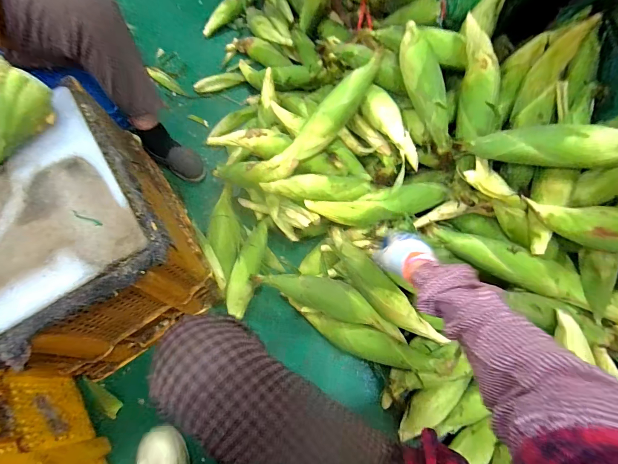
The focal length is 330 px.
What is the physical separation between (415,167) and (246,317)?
0.55 m

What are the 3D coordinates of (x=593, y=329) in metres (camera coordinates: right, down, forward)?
(0.514, 0.175, 0.588)

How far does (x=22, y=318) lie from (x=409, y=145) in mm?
801

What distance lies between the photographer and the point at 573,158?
56.7 cm

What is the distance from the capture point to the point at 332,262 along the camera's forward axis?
0.82 m

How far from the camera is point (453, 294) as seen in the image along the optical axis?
44.2 cm

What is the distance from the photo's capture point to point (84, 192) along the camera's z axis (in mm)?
629

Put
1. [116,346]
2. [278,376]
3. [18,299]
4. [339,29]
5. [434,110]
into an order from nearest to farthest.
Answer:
[278,376] < [18,299] < [434,110] < [116,346] < [339,29]

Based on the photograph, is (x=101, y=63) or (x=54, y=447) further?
(x=101, y=63)

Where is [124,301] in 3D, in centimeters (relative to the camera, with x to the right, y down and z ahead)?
(-37.3, 14.0, 65.9)

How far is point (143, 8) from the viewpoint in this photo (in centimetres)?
163.8

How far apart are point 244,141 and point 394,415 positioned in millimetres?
748

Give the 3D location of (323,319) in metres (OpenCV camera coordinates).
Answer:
(0.035, 0.214, 0.797)

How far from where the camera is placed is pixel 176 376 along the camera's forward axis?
314 mm

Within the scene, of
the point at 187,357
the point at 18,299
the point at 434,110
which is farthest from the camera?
the point at 434,110

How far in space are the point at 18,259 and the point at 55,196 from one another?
0.13 metres

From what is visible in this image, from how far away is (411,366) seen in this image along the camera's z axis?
0.68 metres

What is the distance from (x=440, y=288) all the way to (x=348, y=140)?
1.696ft

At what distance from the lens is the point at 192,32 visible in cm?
138.6

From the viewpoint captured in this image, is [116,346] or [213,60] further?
[213,60]

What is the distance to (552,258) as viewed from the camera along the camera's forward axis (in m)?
0.66

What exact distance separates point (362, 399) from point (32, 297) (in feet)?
2.29

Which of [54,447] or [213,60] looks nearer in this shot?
[54,447]
